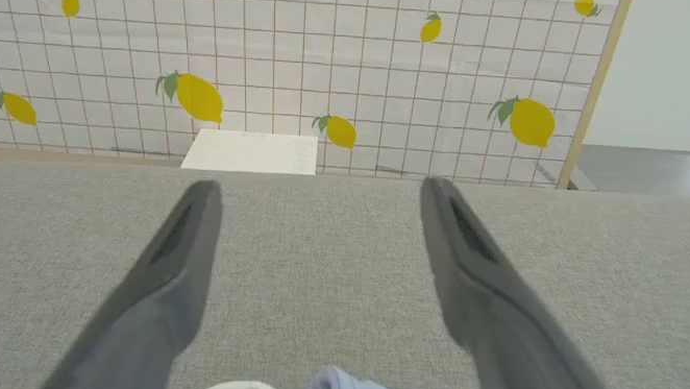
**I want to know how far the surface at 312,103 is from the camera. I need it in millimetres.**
about 901mm

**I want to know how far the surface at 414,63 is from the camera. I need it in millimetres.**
about 863mm

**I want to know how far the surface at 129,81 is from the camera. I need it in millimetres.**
about 870mm

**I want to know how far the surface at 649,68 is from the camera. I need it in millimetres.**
about 1066mm

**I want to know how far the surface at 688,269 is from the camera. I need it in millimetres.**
about 349mm

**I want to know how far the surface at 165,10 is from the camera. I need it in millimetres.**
about 799mm

